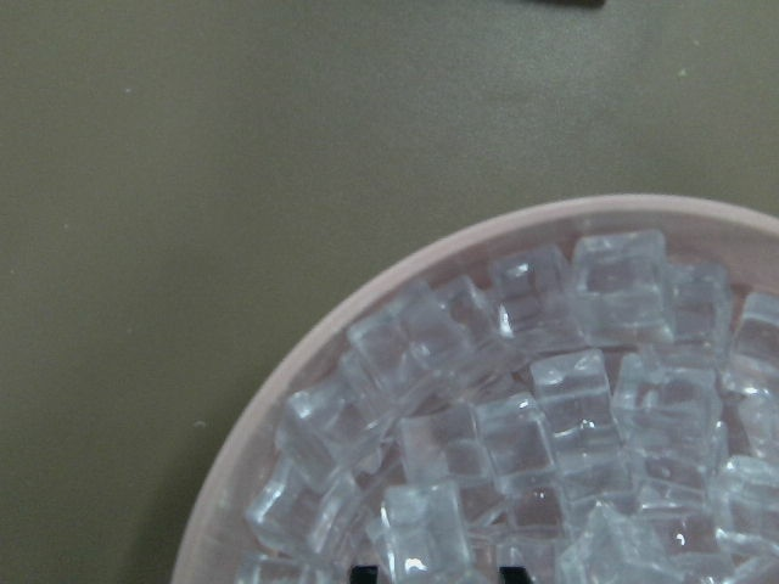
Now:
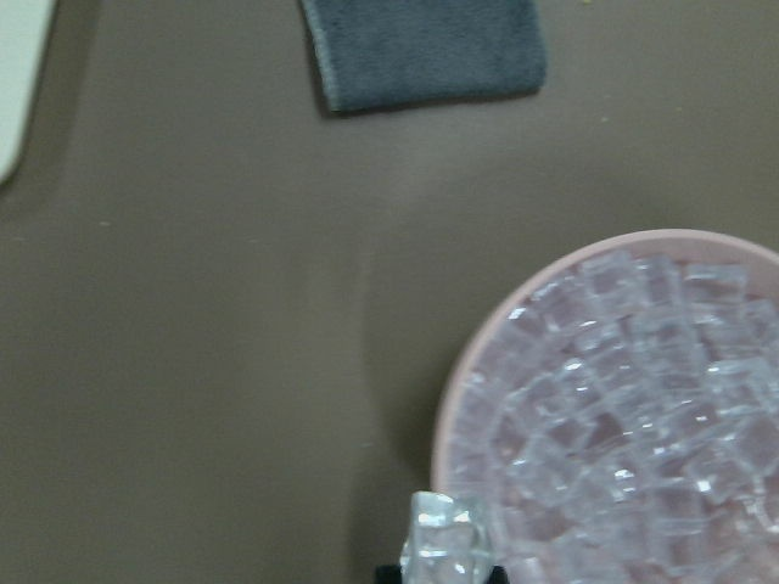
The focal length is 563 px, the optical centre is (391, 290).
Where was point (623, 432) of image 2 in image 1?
[564, 520]
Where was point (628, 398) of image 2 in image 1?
[587, 474]
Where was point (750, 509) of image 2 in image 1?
out of view
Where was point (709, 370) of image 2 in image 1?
[723, 466]
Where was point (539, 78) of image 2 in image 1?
out of view
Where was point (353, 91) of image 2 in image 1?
out of view
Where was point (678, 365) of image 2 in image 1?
[678, 446]
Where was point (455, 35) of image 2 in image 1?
out of view
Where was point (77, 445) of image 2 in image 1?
out of view
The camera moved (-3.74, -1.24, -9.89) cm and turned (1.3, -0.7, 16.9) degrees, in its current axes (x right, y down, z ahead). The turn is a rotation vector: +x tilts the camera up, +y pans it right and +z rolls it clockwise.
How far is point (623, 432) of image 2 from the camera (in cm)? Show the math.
Match in image 1: (564, 520)
Lens distortion: small
Without the rotation = (564, 520) rotated by (-1.3, 0.7, -16.9) degrees = (635, 474)
Disparity in y = 474 - 432 = 42 px
Pixels from centre = 474 - 290 = 184 px
Depth = (focal length * move down - pixels from centre * move ahead) / disparity = (563 * (-1.24) - 184 * (-9.89)) / 42 = (-698.12 - (-1819.76)) / 42 = 1121.64 / 42 = 26.7 cm
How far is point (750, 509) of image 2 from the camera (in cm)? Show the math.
Match in image 1: out of view, so can't triangulate
Depth: about 26.2 cm
